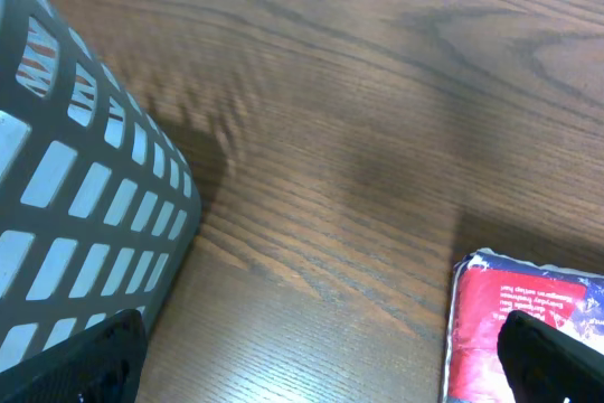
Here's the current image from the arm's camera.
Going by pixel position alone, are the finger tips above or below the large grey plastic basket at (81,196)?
Below

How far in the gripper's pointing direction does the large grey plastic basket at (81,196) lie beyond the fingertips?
6.5cm

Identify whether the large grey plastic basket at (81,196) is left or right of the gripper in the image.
Left

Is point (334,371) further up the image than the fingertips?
No

